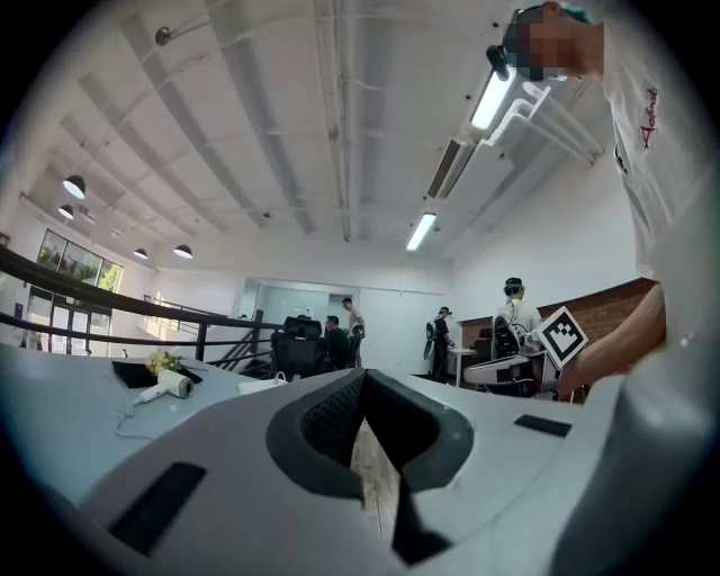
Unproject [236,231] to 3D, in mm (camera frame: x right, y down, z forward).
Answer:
(-3942, -1713, 4485)

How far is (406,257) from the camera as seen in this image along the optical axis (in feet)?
14.85

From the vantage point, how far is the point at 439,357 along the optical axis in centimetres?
356.2

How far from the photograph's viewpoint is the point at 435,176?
1.76m

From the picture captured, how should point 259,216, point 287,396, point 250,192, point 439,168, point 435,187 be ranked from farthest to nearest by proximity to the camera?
1. point 259,216
2. point 250,192
3. point 435,187
4. point 439,168
5. point 287,396

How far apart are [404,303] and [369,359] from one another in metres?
1.66

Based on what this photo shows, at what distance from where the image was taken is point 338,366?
7.697 feet

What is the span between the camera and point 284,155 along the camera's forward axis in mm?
2333

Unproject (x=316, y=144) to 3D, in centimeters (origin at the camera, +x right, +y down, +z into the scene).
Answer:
(-70.8, -218.8, 213.3)

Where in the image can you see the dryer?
[171, 387]

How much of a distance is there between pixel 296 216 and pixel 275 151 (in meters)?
1.64

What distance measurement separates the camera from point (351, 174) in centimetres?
241.6

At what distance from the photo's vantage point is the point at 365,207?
11.097ft

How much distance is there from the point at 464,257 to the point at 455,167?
2.92 metres

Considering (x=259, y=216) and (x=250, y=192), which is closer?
(x=250, y=192)

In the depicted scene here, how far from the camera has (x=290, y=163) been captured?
2.51 metres

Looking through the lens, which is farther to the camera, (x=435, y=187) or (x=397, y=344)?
(x=397, y=344)

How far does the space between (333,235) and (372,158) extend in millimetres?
2584
